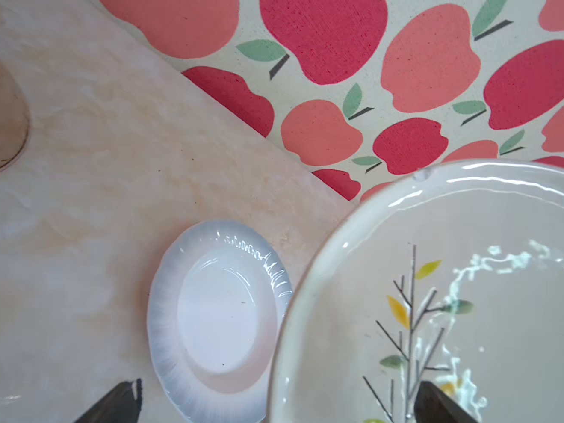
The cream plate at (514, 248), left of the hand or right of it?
The answer is right.
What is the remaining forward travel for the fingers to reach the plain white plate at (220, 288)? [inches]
8.8 in ahead.
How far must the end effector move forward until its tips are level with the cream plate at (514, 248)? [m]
Approximately 0.056 m.
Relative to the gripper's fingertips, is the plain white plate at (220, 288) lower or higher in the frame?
The plain white plate at (220, 288) is higher in the frame.
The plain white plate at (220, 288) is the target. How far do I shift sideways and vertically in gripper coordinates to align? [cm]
It's 6.9 cm to the left and 13.0 cm down.
